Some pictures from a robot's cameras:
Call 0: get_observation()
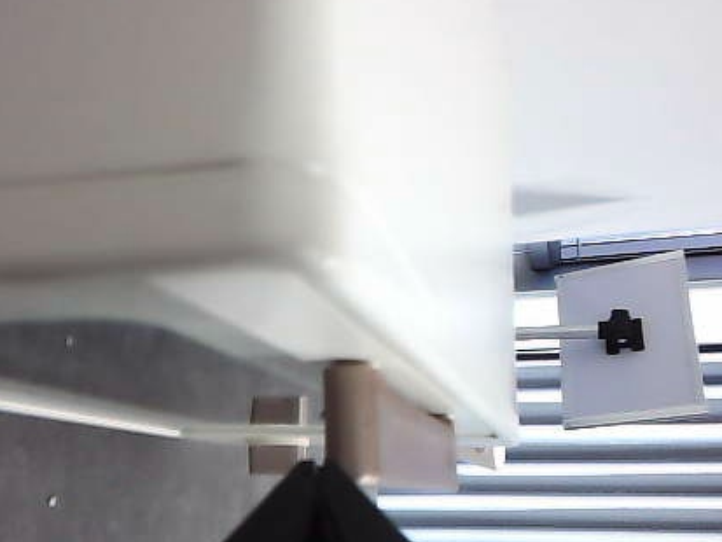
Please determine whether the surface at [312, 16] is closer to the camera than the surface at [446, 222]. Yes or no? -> Yes.
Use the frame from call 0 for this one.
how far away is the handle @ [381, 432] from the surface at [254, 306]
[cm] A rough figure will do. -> 7 centimetres.
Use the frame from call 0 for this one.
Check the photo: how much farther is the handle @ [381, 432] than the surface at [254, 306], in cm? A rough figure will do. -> 5 centimetres.
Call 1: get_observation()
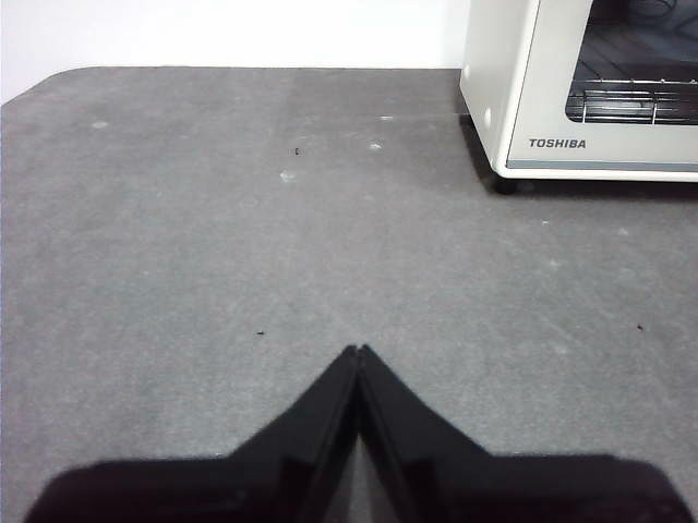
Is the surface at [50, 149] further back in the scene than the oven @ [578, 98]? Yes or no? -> Yes.
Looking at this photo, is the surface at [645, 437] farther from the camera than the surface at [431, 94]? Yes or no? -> No.
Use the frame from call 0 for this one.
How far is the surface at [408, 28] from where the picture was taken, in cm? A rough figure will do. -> 17 centimetres.
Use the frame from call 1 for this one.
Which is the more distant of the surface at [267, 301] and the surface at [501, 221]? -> The surface at [501, 221].
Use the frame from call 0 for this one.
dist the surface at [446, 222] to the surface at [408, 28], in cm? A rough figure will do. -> 5 centimetres.
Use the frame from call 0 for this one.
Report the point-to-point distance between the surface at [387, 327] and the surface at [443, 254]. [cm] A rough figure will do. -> 6 centimetres.
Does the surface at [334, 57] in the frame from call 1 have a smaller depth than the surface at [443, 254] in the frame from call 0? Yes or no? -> No.
